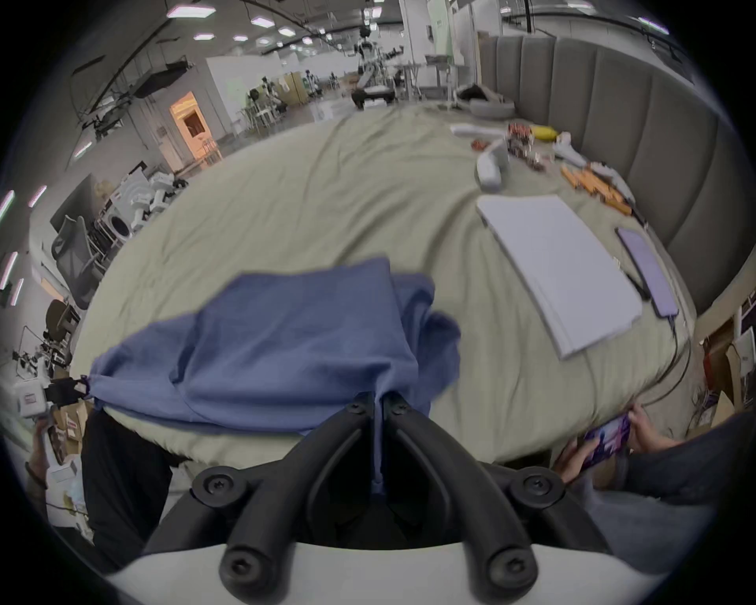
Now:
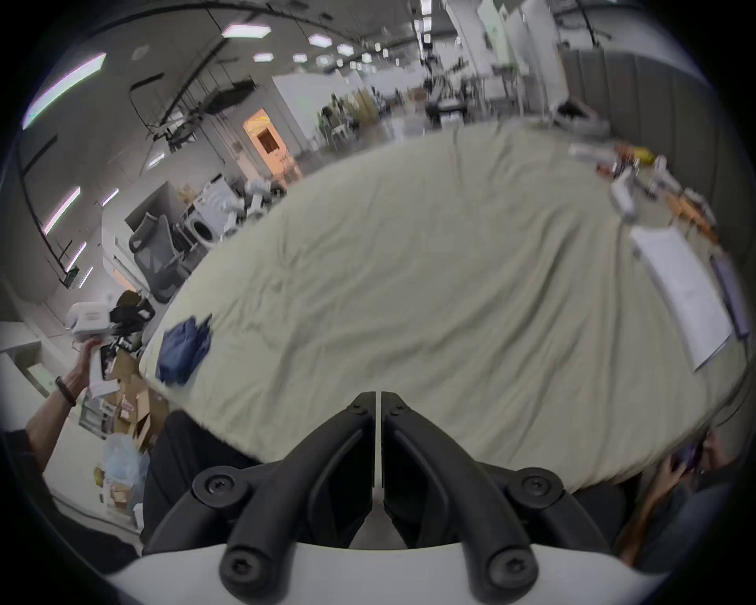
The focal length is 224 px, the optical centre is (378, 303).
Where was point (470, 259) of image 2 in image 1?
[281, 246]
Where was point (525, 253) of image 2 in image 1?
[334, 234]
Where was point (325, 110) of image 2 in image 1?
[252, 92]
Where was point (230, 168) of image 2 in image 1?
[153, 155]
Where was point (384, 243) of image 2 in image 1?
[227, 236]
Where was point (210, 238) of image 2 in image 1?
[127, 232]
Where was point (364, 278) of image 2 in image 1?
[203, 272]
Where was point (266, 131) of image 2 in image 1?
[193, 114]
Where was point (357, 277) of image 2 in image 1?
[199, 271]
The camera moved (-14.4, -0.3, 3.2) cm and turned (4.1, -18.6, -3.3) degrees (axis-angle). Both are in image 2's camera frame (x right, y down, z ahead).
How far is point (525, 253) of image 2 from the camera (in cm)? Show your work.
Same point in image 1: (334, 234)
Lens distortion: too large to triangulate
Estimated depth ≈ 23.4 cm
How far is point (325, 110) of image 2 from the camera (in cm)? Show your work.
Same point in image 1: (252, 92)
Lens distortion: too large to triangulate
Estimated depth ≈ 435.3 cm
